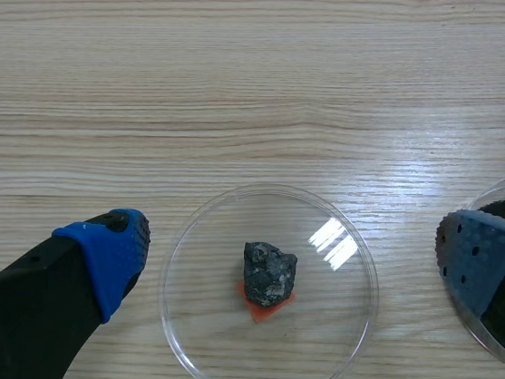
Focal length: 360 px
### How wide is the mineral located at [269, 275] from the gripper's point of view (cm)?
2.2 centimetres

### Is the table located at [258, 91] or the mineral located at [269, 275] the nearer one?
The mineral

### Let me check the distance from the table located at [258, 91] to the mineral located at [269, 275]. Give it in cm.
10.6 centimetres

